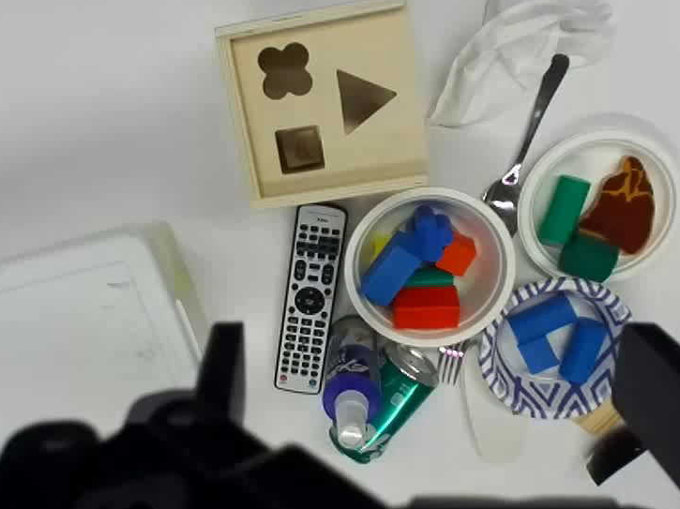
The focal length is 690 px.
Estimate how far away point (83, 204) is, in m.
0.696
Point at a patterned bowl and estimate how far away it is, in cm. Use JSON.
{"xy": [538, 396], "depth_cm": 71.0}
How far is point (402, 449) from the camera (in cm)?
76.9
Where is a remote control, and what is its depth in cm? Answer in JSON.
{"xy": [321, 219], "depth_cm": 66.6}
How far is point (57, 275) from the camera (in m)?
0.586
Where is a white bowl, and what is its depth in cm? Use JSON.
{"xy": [484, 285], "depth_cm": 66.0}
